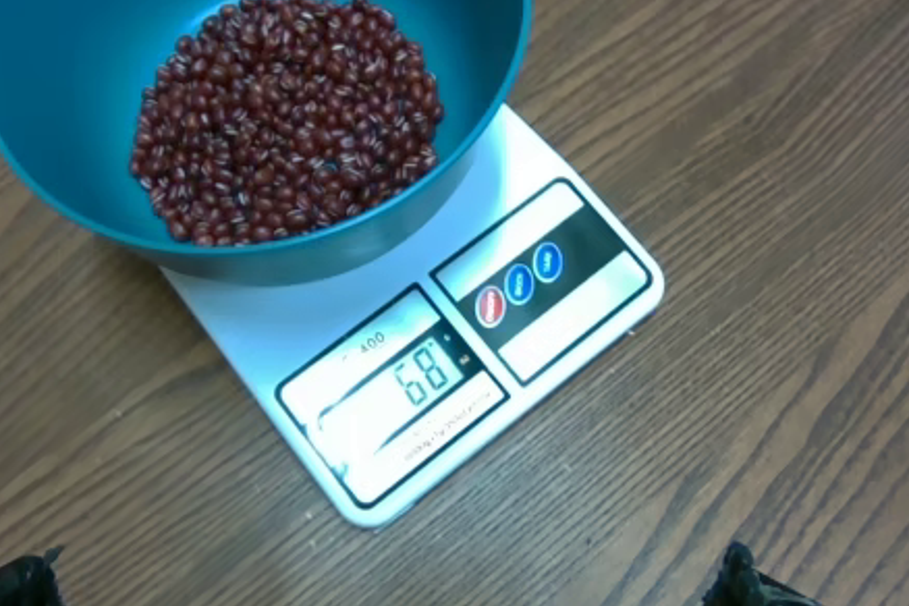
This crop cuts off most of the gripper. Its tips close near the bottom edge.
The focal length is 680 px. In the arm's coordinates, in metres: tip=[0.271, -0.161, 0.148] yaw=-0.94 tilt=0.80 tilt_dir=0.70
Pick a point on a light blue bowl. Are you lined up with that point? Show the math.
Light blue bowl: at (73, 38)
Where the gripper would land if it went straight down: (416, 596)
Error right in the image ≈ -0.119 m
Error up in the image ≈ 0.183 m
Image right, in the arm's axes = (cos(yaw), sin(yaw)) = (cos(-0.94), sin(-0.94)) = (0.590, -0.808)
Image up, in the arm's axes = (-sin(yaw), cos(yaw)) = (0.808, 0.590)
Move = error right × image right + error up × image up = -0.119 × (0.590, -0.808) + 0.183 × (0.808, 0.590) = (0.078, 0.204) m
Goal = tip + move = (0.271, -0.161) + (0.078, 0.204) = (0.349, 0.043) m
Distance to move = √(0.078² + 0.204²) = 0.218 m
Lined up (within 0.02 m)? 0.218 ≥ 0.02, so no
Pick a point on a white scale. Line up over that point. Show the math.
White scale: at (461, 324)
Where the gripper would land if it went straight down: (416, 596)
Error right in the image ≈ 0.017 m
Error up in the image ≈ 0.096 m
Image right, in the arm's axes = (cos(yaw), sin(yaw)) = (cos(-0.94), sin(-0.94)) = (0.590, -0.808)
Image up, in the arm's axes = (-sin(yaw), cos(yaw)) = (0.808, 0.590)
Move = error right × image right + error up × image up = 0.017 × (0.590, -0.808) + 0.096 × (0.808, 0.590) = (0.088, 0.043) m
Goal = tip + move = (0.271, -0.161) + (0.088, 0.043) = (0.359, -0.118) m
Distance to move = √(0.088² + 0.043²) = 0.098 m
Lined up before moving (within 0.02 m)? 0.098 ≥ 0.02, so no
